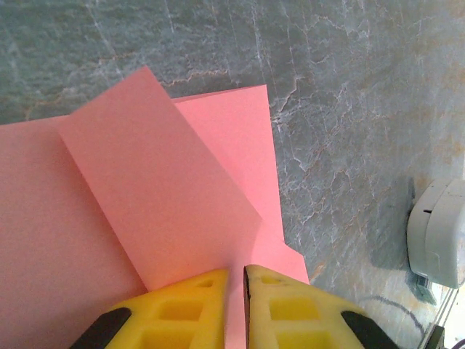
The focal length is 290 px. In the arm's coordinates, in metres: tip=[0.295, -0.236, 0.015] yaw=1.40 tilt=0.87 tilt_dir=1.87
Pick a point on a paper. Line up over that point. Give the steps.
Paper: pixel (145, 197)
Going straight down, the gripper lands at: (229, 279)
Error right in the picture ≈ -0.029 m
Error up in the picture ≈ 0.032 m
Picture right, in the arm's axes = (cos(yaw), sin(yaw)) = (cos(1.40), sin(1.40)) = (0.170, 0.985)
Picture up, in the arm's axes = (-sin(yaw), cos(yaw)) = (-0.985, 0.170)
Move = error right × picture right + error up × picture up = -0.029 × (0.170, 0.985) + 0.032 × (-0.985, 0.170) = (-0.036, -0.023) m
Target = tip + move = (0.295, -0.236) + (-0.036, -0.023) = (0.259, -0.259) m
Distance to move = √((-0.036)² + (-0.023)²) = 0.043 m
Already lined up (within 0.02 m)? 0.043 ≥ 0.02, so no
